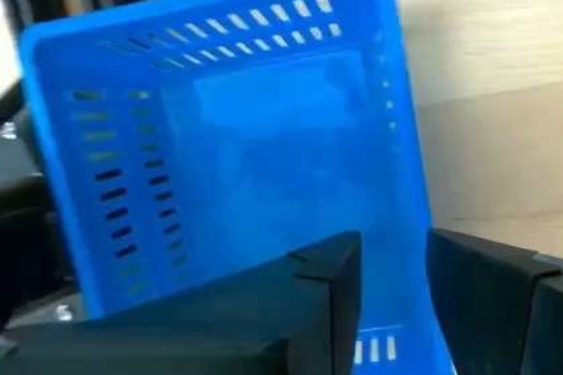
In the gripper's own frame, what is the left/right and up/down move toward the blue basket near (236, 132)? Left: 6.2 centimetres, up: 0.5 centimetres
